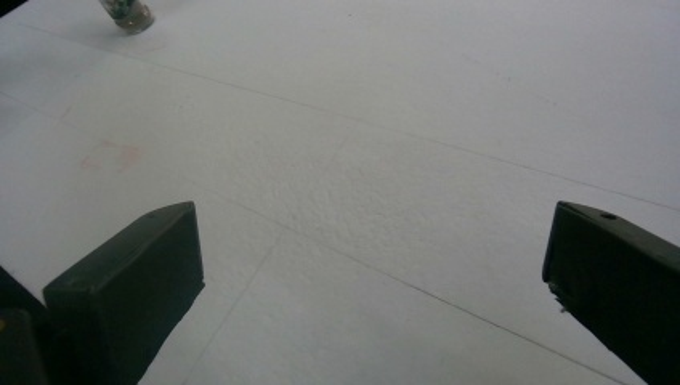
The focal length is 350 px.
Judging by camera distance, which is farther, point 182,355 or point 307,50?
point 307,50

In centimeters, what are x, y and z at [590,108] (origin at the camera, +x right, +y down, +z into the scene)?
(16.0, -5.3, 22.0)

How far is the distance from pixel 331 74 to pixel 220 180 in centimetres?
12.1

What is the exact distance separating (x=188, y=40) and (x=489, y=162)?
30.8 cm

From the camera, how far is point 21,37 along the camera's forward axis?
0.411m

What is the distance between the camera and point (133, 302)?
6.6 centimetres

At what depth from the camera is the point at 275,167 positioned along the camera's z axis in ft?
0.778

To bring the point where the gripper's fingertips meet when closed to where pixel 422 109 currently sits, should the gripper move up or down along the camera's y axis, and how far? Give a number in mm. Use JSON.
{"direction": "up", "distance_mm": 64}

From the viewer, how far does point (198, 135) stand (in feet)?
0.881

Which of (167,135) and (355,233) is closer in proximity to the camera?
(355,233)

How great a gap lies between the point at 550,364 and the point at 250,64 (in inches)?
11.68

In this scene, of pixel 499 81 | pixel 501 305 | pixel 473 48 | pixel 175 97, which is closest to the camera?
pixel 501 305

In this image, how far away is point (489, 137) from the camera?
0.221 meters

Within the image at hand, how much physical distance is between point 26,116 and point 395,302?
37.6cm

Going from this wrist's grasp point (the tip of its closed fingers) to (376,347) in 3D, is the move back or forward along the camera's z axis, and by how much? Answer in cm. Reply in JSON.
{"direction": "forward", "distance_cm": 5.5}

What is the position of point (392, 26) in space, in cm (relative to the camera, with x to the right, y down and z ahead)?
(4.6, -14.3, 30.0)

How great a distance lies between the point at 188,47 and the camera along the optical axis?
1.117 ft

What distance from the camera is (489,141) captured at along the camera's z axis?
0.718 feet

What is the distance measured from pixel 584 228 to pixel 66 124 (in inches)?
15.04

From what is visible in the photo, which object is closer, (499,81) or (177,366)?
(177,366)

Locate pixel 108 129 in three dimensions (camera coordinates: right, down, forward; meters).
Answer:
(-0.195, -0.053, 0.292)

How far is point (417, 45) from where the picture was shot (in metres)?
0.281

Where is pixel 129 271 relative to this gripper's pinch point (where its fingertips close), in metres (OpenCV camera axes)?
(-0.048, 0.008, -0.049)

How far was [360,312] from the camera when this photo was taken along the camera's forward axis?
0.580ft

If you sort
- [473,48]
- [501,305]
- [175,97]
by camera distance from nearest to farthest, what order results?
1. [501,305]
2. [473,48]
3. [175,97]

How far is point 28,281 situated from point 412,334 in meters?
0.242

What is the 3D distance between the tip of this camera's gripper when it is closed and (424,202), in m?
0.100
